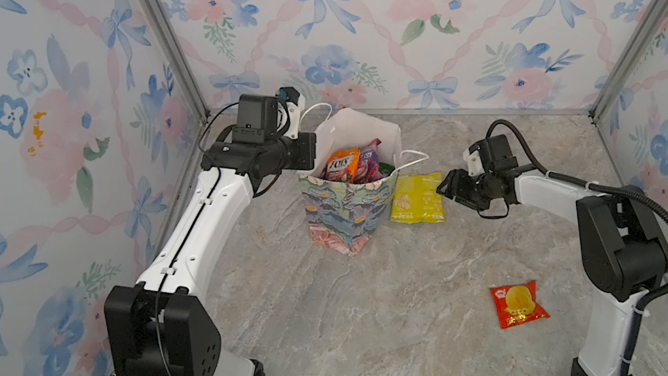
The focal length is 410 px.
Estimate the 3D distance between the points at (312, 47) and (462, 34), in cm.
39.4
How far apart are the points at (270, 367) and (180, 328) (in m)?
0.455
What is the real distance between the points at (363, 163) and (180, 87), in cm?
60.8
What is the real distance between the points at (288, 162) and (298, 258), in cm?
32.0
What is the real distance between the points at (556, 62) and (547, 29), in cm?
12.5
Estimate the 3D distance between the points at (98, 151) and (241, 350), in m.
0.478
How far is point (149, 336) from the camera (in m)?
0.453
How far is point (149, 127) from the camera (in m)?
1.003
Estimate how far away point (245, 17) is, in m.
1.029
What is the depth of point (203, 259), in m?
0.465
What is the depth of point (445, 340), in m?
0.833
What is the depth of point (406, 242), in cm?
97.4
